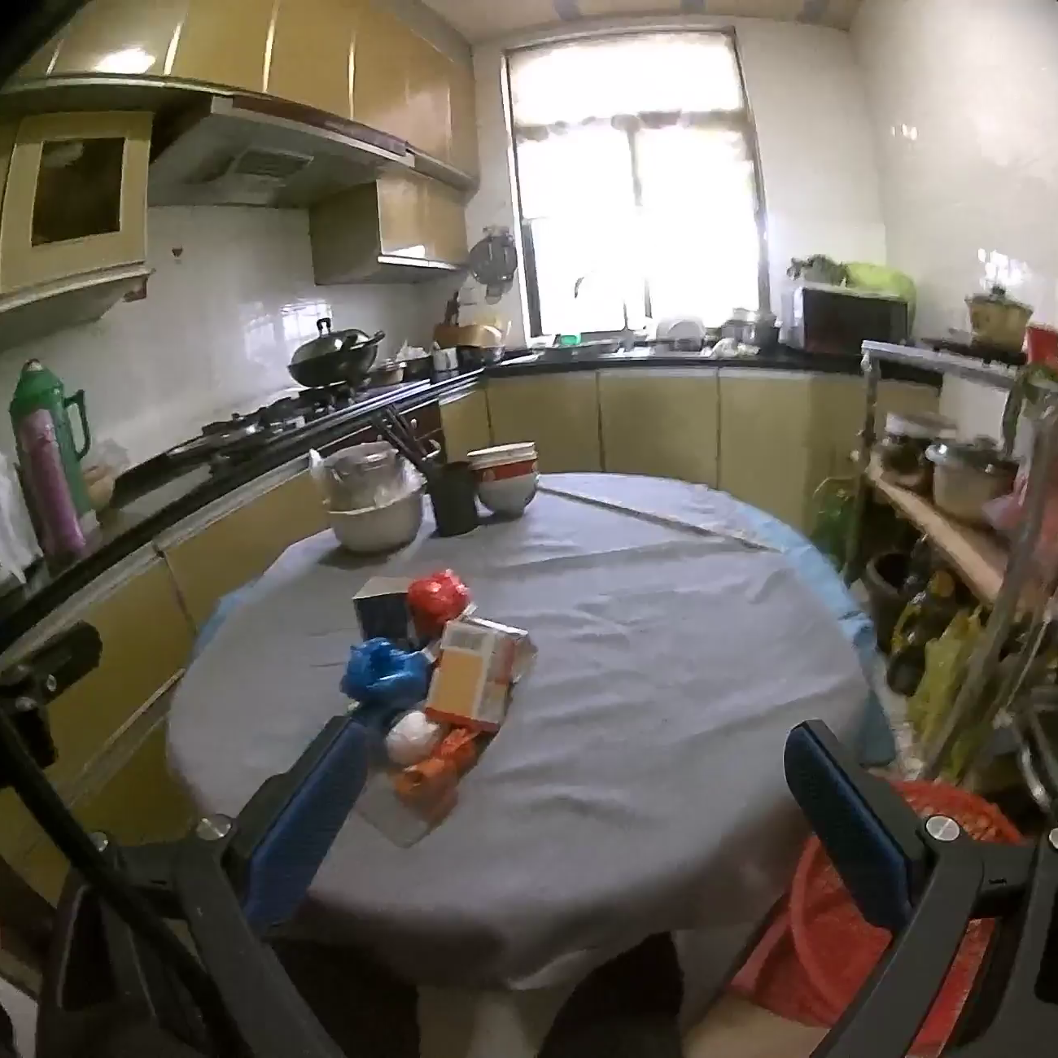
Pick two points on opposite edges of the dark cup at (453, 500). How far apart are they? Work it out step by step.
True size ≈ 11.8 cm
Endpoints: (449, 462), (457, 534)
Apparent size = √((457 - 449)² + (534 - 462)²) = 72 px
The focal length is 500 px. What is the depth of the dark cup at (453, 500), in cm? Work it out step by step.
Distance = focal length · true size / apparent size = 500 · 11.8 / 72 = 81.9 cm
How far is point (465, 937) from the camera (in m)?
0.236
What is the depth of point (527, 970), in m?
0.225
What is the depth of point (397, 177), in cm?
143.5
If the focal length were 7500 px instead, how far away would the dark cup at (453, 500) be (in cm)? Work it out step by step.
Distance = focal length · true size / apparent size = 7500 · 11.8 / 72 = 1229.2 cm
